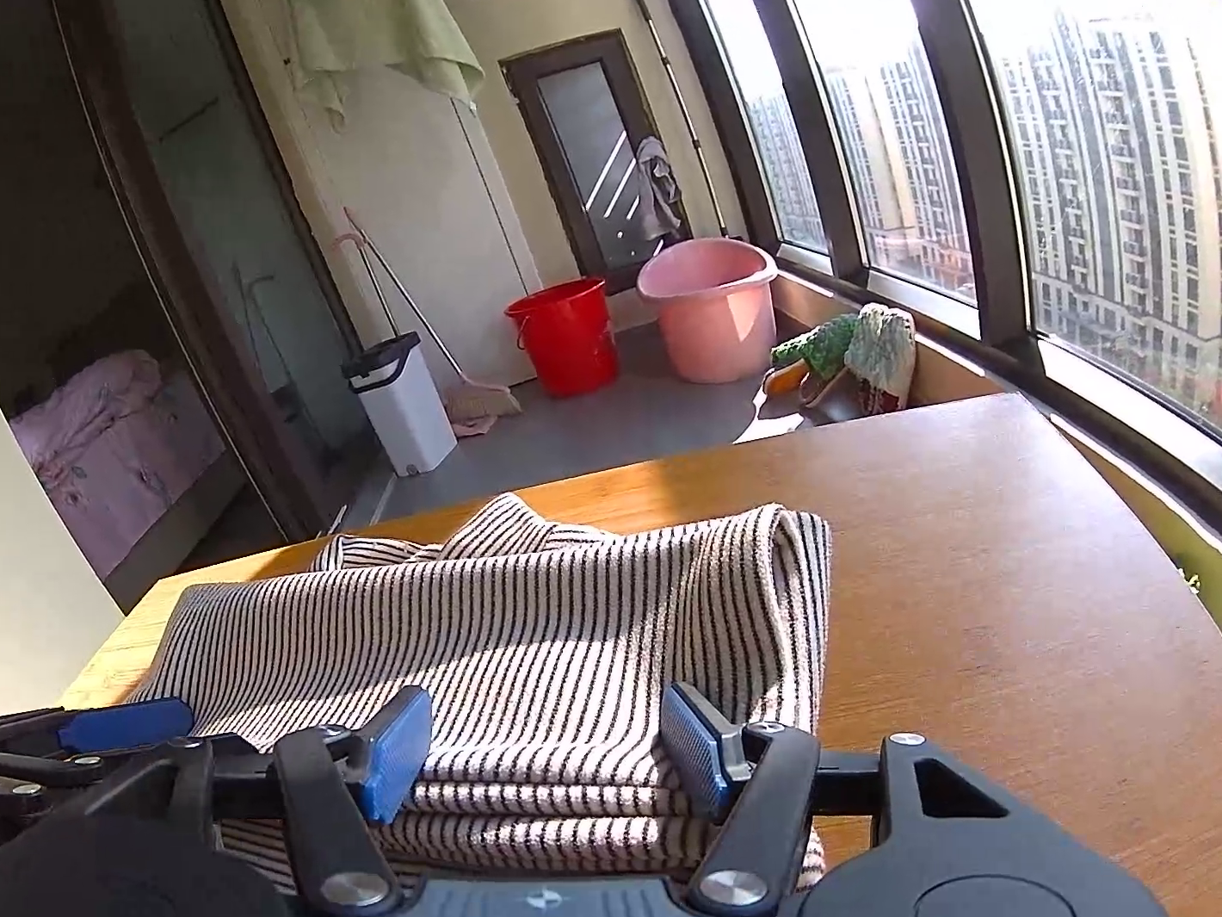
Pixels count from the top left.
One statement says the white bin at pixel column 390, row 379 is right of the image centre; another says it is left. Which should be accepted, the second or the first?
the second
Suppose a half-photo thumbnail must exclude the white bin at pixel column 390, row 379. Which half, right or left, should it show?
right
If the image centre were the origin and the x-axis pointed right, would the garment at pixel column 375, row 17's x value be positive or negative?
negative
